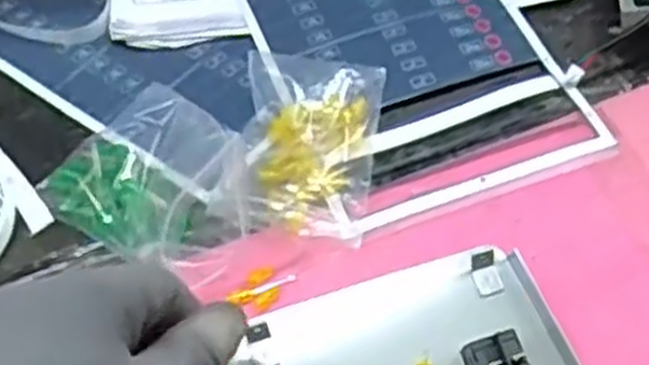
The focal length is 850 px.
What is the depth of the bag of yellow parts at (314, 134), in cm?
46.2
